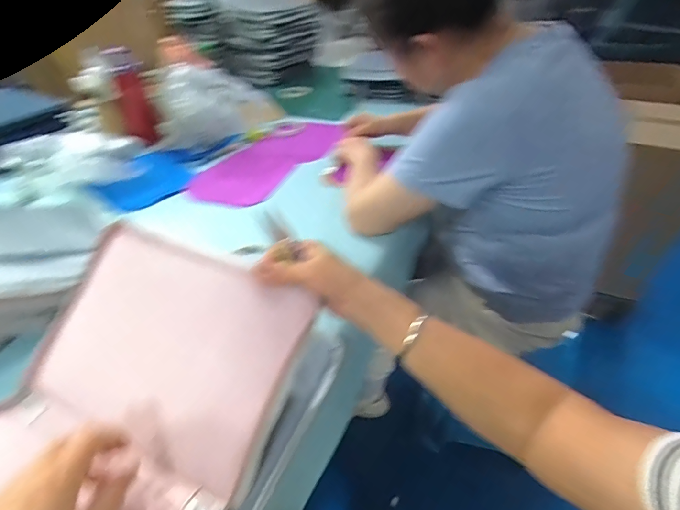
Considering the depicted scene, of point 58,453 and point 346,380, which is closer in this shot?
point 58,453

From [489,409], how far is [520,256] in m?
0.363

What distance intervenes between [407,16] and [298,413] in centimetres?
52.7

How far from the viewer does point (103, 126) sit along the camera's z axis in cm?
100.7

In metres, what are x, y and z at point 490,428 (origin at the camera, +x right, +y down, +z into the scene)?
(0.143, 0.166, 0.362)

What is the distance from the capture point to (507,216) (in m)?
0.600

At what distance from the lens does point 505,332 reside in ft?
2.377

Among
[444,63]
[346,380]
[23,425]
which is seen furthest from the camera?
[346,380]

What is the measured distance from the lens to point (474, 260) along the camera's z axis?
2.351 feet

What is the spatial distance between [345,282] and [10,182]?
2.757ft

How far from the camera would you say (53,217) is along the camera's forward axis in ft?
2.149

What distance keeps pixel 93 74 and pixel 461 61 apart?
0.878m

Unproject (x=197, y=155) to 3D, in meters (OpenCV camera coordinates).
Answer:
(-0.356, -0.248, 0.951)

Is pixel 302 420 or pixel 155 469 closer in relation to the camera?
pixel 155 469

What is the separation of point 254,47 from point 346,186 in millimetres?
860

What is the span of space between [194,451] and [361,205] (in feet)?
1.403

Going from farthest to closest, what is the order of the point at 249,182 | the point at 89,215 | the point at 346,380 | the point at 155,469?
the point at 249,182 > the point at 89,215 > the point at 346,380 > the point at 155,469

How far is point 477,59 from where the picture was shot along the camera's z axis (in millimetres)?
497

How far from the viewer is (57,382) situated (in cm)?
41.0

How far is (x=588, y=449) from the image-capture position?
29.3 cm

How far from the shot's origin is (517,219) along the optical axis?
593mm

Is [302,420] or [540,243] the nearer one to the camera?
[302,420]

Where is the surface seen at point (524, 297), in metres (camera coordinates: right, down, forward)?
(0.330, 0.076, 0.680)
